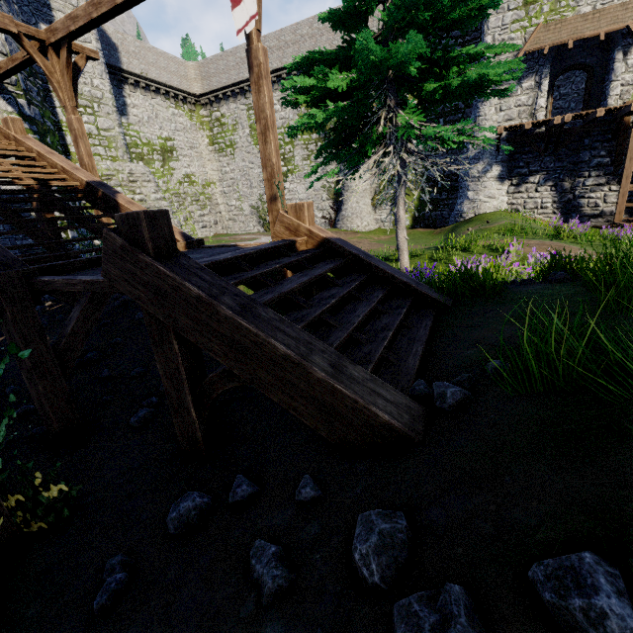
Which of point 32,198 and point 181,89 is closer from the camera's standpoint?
point 32,198

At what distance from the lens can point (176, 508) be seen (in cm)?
256

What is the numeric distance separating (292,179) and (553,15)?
20090 mm

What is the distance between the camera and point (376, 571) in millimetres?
1394

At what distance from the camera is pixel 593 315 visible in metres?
2.79

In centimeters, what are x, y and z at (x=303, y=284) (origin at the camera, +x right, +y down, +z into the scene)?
(-16, -38, 375)

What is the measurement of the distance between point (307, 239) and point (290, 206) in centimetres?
62

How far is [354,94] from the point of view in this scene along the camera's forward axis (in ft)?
25.1

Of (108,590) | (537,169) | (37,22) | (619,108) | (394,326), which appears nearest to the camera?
(108,590)

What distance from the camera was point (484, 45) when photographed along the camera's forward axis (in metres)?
6.48

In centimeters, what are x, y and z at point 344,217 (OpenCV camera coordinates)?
(247, -870, 2769)

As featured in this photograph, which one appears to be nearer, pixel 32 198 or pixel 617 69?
pixel 32 198

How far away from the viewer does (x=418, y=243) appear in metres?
21.5

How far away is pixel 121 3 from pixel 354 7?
5.23 metres

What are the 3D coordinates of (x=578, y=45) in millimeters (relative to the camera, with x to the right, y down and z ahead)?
(14762, -15264, 17859)

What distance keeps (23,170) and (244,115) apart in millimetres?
27830

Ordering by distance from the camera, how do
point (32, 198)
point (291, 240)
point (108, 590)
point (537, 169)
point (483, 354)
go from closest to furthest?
point (108, 590), point (483, 354), point (291, 240), point (32, 198), point (537, 169)

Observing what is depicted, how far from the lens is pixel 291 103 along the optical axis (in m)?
7.96

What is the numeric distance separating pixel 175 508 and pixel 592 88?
1072 inches

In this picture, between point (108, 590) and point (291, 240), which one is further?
point (291, 240)

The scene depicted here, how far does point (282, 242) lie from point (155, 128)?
99.9ft

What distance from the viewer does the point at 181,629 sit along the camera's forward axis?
68.0 inches

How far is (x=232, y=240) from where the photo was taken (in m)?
26.4
